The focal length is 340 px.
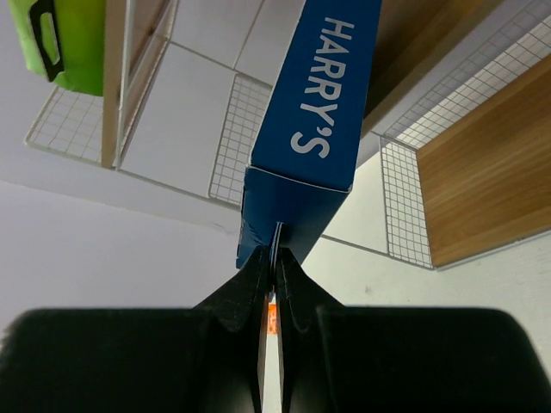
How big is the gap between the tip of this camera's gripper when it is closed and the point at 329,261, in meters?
0.569

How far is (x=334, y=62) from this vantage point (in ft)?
0.409

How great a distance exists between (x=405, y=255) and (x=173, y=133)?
0.321 metres

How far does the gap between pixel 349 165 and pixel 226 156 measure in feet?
0.936

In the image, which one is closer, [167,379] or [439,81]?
[167,379]

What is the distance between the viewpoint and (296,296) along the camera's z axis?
8.6 centimetres

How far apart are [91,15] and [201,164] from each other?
19.2cm

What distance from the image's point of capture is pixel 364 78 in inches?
4.83

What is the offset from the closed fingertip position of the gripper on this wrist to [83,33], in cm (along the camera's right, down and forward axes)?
(-10.8, -11.9, 4.5)

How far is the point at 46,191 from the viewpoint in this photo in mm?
899

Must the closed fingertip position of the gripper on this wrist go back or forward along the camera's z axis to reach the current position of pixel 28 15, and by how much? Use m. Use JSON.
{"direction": "forward", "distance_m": 0.029}

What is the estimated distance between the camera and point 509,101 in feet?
1.301

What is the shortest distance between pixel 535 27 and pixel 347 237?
41.7 cm

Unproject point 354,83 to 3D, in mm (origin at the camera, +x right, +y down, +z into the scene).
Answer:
(29, -43, 121)

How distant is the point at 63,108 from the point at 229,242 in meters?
0.776

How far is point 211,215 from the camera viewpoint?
0.975 meters

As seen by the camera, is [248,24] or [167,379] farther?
[248,24]

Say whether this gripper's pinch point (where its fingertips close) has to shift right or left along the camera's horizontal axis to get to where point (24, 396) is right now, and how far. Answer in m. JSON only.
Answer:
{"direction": "left", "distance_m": 0.018}

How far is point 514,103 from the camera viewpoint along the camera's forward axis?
1.277ft

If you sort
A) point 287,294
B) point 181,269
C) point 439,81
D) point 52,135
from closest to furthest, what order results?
point 287,294
point 52,135
point 439,81
point 181,269

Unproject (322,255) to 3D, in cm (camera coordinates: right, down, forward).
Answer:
(10.5, 10.9, 73.1)

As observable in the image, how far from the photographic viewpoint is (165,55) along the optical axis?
1.314 ft

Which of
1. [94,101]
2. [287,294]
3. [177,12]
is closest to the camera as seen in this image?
[287,294]

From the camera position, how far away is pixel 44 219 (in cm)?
86.8

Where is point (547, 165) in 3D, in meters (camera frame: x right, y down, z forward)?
(0.275, -0.040, 0.337)

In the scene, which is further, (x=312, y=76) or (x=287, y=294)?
(x=312, y=76)

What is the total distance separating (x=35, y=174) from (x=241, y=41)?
0.702 meters
